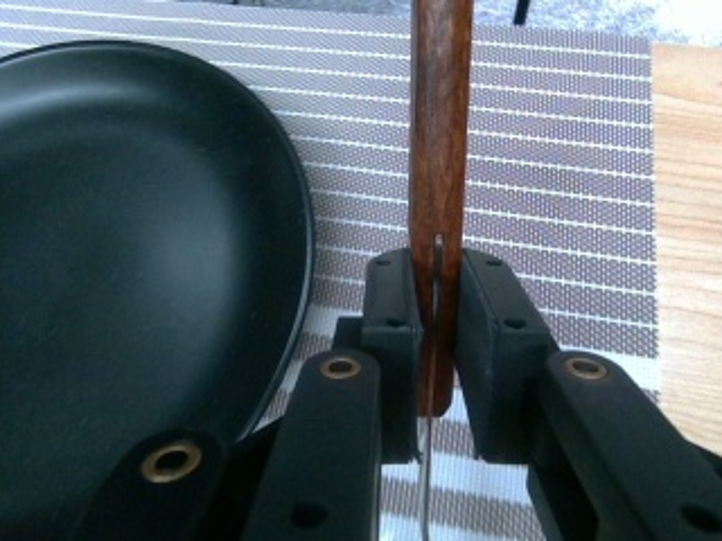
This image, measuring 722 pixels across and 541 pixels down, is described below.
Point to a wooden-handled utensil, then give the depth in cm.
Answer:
(438,134), 8.6 cm

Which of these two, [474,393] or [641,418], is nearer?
[641,418]

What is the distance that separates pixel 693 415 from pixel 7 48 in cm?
35.0

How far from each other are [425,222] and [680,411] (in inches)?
5.19

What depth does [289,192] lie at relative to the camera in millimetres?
181

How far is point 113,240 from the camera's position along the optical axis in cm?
20.1

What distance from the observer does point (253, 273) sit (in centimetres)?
18.3

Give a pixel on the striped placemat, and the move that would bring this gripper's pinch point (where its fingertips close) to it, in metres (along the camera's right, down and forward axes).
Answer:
(562,145), offset (0.070, -0.059, 0.089)

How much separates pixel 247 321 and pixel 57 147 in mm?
122

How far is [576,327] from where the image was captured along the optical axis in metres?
0.175

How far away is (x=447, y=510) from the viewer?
0.161 metres

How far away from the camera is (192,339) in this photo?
182 mm

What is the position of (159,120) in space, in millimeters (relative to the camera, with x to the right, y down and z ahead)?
(-86, -64, 212)

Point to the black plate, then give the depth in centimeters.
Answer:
(77, 260), 20.0 centimeters

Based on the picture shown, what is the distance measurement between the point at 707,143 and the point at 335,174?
0.506ft

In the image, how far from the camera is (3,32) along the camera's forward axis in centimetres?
26.2

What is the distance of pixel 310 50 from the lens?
0.235 meters

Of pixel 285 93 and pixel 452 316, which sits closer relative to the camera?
pixel 452 316

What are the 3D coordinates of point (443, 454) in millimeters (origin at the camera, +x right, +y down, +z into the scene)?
(28, 63, 167)

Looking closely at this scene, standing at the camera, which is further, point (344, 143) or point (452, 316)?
point (344, 143)
